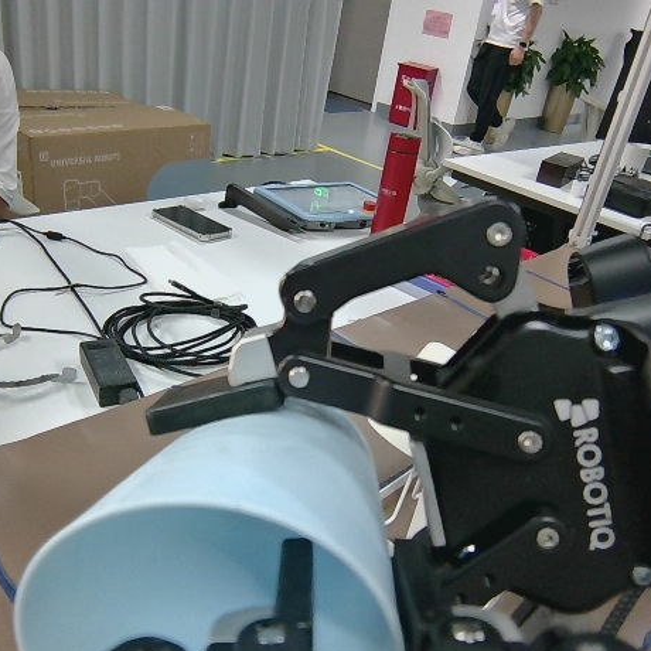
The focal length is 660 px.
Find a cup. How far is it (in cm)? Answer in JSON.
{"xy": [173, 555], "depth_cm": 17.3}
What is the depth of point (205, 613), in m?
0.181
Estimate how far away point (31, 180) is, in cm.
264.0
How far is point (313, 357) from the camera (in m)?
0.161
